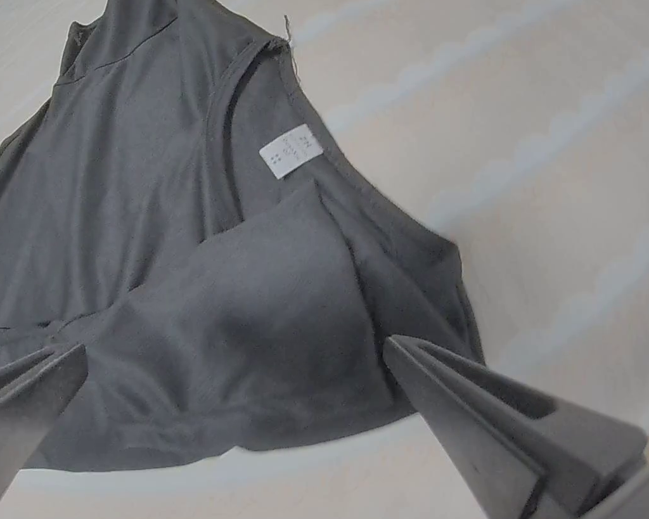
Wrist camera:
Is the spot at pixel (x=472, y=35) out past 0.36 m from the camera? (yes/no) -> no
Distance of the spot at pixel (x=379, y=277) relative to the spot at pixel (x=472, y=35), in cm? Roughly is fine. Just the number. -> 17
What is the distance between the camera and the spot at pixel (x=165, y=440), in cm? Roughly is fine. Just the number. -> 15
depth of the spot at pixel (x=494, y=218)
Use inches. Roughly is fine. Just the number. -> 6
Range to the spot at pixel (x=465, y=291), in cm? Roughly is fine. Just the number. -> 16
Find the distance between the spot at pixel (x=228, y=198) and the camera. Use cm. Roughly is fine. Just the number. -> 17
